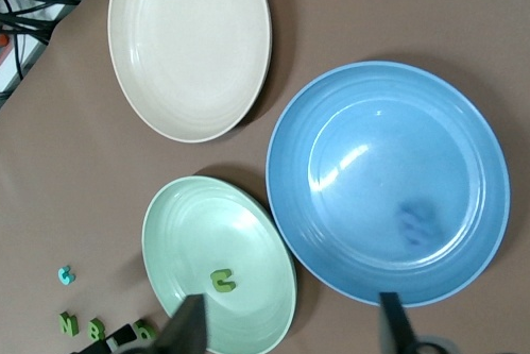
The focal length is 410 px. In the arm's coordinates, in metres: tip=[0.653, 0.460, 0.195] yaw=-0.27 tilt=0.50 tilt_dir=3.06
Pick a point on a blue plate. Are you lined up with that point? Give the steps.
Blue plate: pixel (387, 174)
Spot straight below the gripper: (414, 190)
Offset right in the picture ~ -0.023 m
Offset up in the picture ~ 0.011 m
Picture right, in the arm's axes = (cos(yaw), sin(yaw)) = (cos(-0.27), sin(-0.27)) = (0.964, -0.267)
Picture up, in the arm's axes = (-sin(yaw), cos(yaw)) = (0.267, 0.964)
Move = offset right * picture right + offset up * picture up = -0.023 * (0.964, -0.267) + 0.011 * (0.267, 0.964) = (-0.019, 0.017) m
Goal = tip + move = (0.653, 0.460) + (-0.019, 0.017) = (0.634, 0.477) m
Length of the move = sqrt((-0.019)**2 + 0.017**2) = 0.025 m
Lined up (within 0.02 m)? 0.025 >= 0.02, so no
